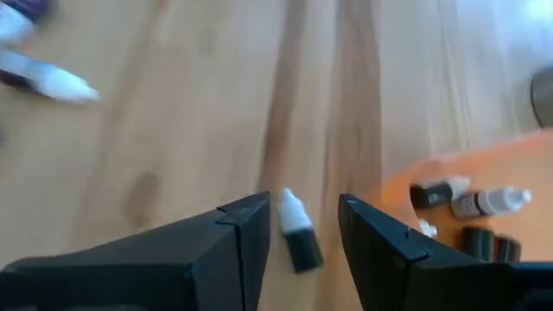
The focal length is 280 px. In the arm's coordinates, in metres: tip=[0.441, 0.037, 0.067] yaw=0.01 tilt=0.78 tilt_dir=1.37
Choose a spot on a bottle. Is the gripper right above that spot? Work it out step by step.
Bottle: pixel (502, 201)
Going straight down, the gripper lands at: (277, 228)
Error right in the image ≈ 0.139 m
Error up in the image ≈ 0.017 m
Image right, in the arm's axes = (cos(yaw), sin(yaw)) = (cos(0.01), sin(0.01)) = (1.000, 0.010)
Image up, in the arm's axes = (-sin(yaw), cos(yaw)) = (-0.010, 1.000)
Move = error right · image right + error up · image up = 0.139 · (1.000, 0.010) + 0.017 · (-0.010, 1.000) = (0.139, 0.018) m
New position = tip + move = (0.441, 0.037) + (0.139, 0.018) = (0.580, 0.055) m
Length of the move = √(0.139² + 0.018²) = 0.140 m
Lined up (within 0.02 m)? 0.140 ≥ 0.02, so no
